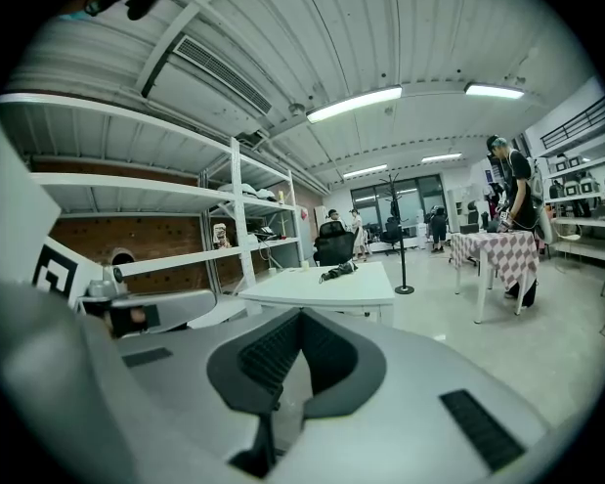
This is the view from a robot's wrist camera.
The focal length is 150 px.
Input: i need the depth for the folded umbrella located at (338, 270)
A. 43 cm
B. 87 cm
Output: B.
Input: i need the depth for the surface at (417, 298)
A. 162 cm
B. 332 cm
Output: A.
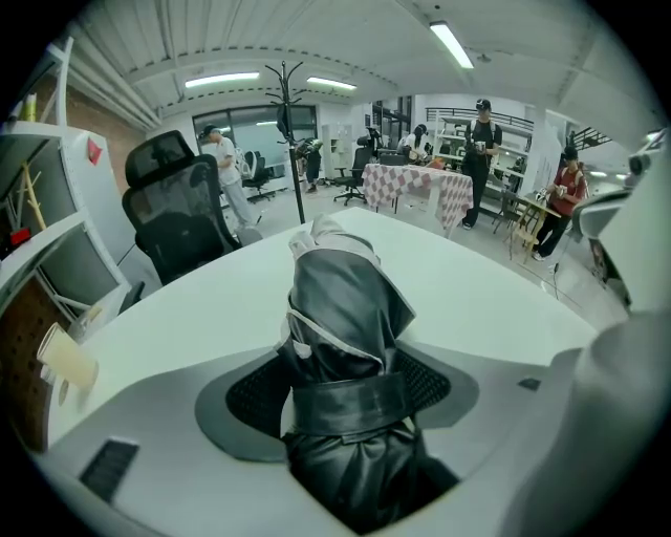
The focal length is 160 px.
Input: i need the depth for the umbrella located at (346, 316)
A. 4 cm
B. 1 cm
C. 9 cm
D. 2 cm
Output: C.
Input: i need the depth for the surface at (444, 147)
A. 261 cm
B. 698 cm
C. 427 cm
Output: A.
